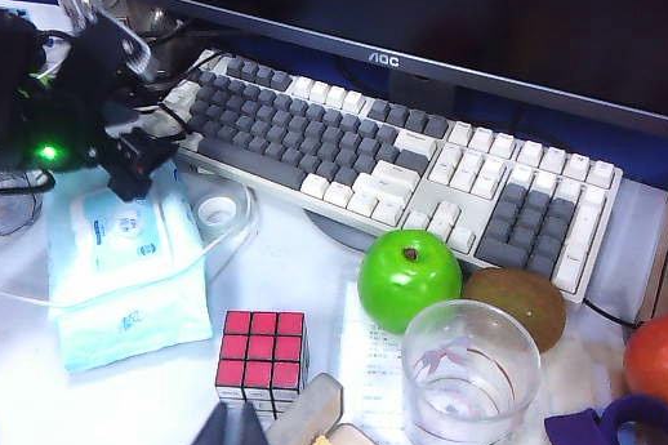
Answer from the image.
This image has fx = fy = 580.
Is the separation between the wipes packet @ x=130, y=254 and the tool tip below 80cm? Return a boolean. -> True
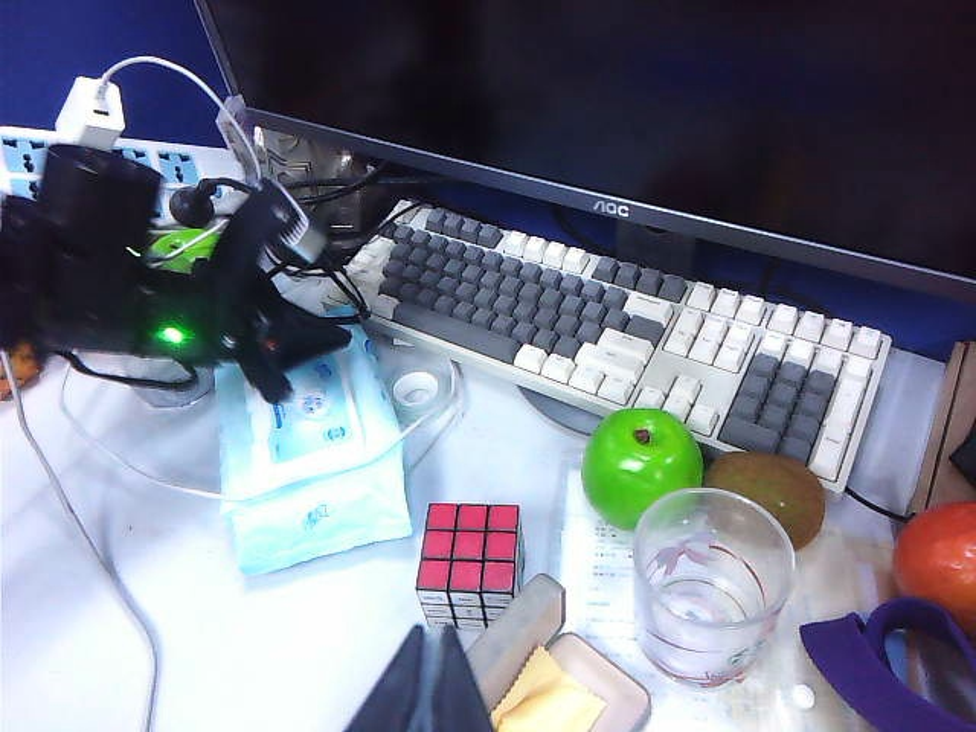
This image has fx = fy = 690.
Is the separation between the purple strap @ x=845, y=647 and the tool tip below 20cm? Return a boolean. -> False
